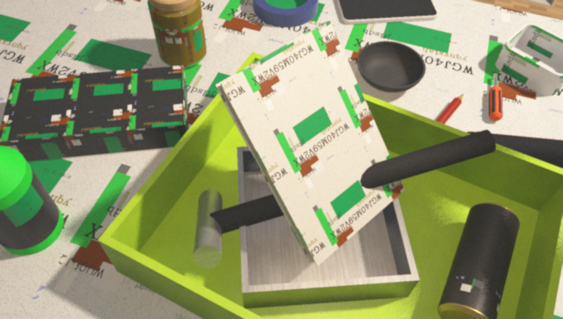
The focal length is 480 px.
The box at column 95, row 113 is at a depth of 59.1 centimetres.
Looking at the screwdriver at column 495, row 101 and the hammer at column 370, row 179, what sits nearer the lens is the hammer.
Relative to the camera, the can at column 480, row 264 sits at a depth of 47.6 centimetres.
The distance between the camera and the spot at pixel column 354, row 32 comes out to 76.0 centimetres.
